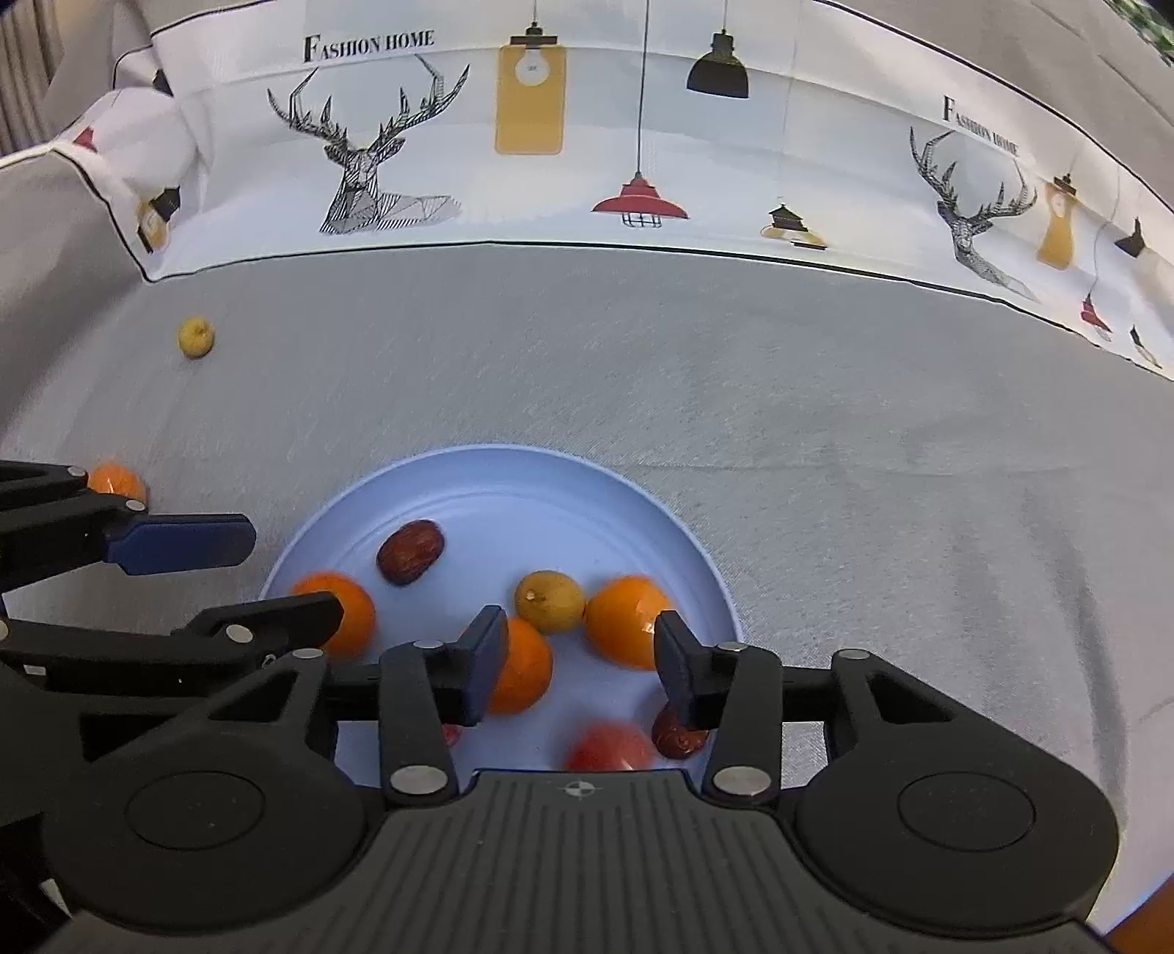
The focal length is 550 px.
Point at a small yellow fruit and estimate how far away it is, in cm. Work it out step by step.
Location: (548, 597)
Endpoints: (514, 602), (585, 602)
Size in pixels = 585 − 514 = 71 px
Physical size ≈ 2.8 cm
Depth = focal length × physical size / size in pixels = 550 × 2.8 / 71 = 21.7 cm
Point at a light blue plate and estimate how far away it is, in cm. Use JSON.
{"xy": [515, 511], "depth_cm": 25.6}
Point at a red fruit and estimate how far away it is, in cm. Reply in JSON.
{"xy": [609, 746], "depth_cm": 18.5}
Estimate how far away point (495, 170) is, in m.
0.428
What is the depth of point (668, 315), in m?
0.353
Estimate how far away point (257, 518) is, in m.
0.252
